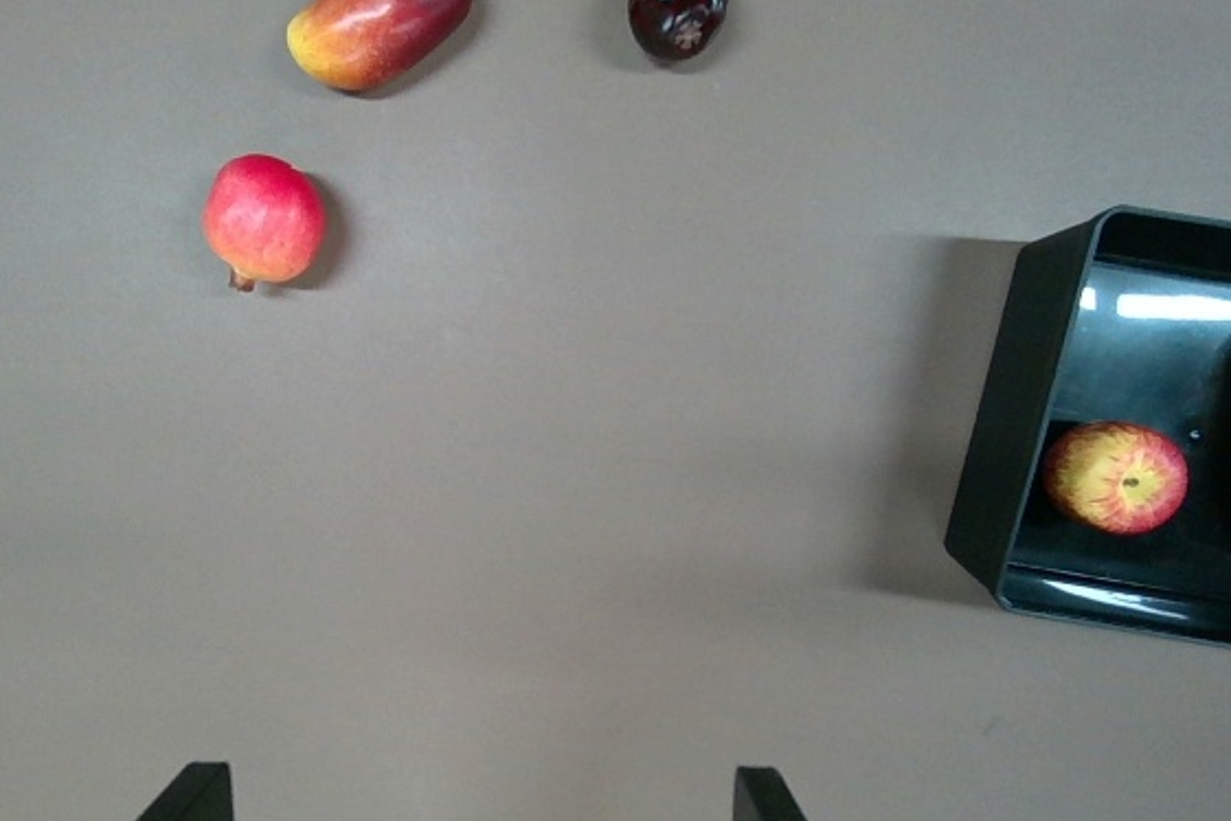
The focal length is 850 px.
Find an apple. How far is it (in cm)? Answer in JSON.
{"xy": [1120, 479], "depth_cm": 53.2}
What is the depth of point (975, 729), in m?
0.641
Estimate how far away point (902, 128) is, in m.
0.563
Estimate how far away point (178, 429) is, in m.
0.633
